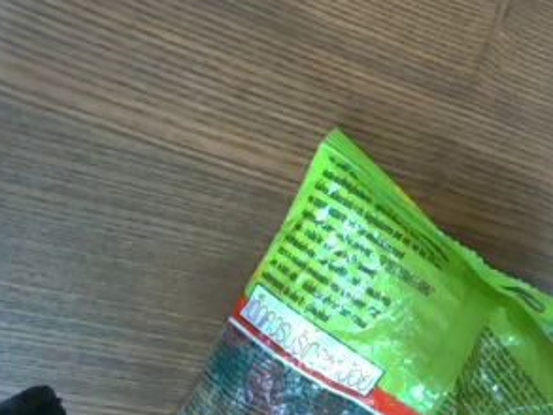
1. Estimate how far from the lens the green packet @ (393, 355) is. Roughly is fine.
~19 centimeters.
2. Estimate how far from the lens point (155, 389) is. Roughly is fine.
~22 centimeters.
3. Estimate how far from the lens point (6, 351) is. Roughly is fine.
~21 centimeters.
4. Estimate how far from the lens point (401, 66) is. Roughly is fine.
~21 centimeters.
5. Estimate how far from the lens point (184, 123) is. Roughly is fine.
~21 centimeters.
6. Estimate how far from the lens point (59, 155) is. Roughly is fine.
~20 centimeters.
